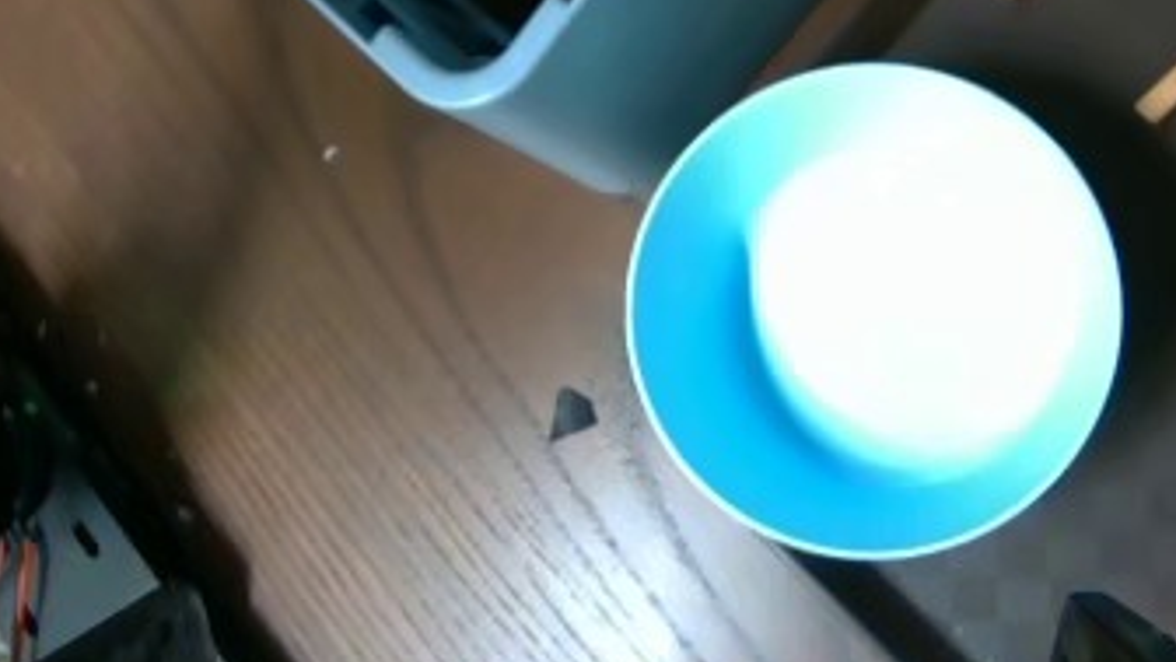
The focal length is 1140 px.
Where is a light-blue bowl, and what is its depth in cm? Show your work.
Location: (824, 499)
Edge pixels: (701, 138), (1048, 485)
Span in the image = √((1048 - 701)² + (485 - 138)²) = 491 px
Actual span ≈ 11.9 cm
Depth = focal length · actual span / span in the image = 1140 · 11.9 / 491 = 27.6 cm
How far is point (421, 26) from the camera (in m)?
0.30
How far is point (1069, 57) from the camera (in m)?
0.30
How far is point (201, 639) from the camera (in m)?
0.10
